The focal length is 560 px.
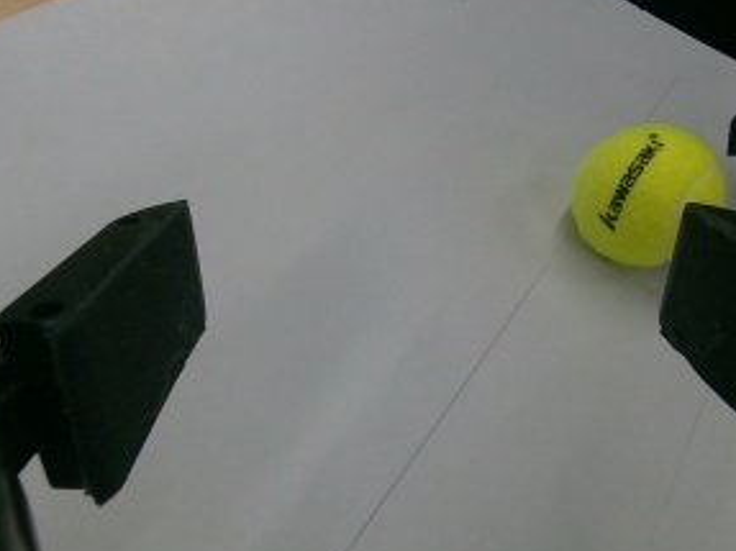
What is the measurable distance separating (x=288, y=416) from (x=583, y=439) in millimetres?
121

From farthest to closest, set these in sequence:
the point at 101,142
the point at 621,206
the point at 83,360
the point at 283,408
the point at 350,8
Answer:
the point at 350,8 > the point at 101,142 > the point at 621,206 > the point at 283,408 > the point at 83,360

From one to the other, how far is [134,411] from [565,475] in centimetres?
18.6

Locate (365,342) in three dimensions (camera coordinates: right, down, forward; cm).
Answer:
(-0.1, 2.8, 23.4)

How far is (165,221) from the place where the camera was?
8.8cm

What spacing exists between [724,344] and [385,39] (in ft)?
1.012

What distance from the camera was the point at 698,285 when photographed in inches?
3.44

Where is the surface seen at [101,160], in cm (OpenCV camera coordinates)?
(-12.2, -5.3, 26.2)

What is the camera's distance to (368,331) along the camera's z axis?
23.6cm

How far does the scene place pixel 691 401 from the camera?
0.243 metres

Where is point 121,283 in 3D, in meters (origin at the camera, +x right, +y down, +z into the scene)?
(-0.033, 0.001, 0.077)

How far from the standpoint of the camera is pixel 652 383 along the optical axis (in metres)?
0.245

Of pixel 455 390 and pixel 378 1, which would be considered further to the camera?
pixel 378 1

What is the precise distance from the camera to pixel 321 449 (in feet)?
0.679

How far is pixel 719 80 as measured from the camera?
0.386m

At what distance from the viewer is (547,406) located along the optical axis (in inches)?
9.10

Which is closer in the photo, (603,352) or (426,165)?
(603,352)

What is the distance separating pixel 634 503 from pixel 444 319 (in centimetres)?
10.6

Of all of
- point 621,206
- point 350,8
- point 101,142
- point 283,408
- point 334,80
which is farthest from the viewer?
point 350,8

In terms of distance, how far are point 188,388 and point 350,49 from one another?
0.222 meters

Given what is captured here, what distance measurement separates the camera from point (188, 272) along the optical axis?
3.70 inches

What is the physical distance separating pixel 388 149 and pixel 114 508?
203mm

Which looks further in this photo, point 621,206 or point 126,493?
point 621,206
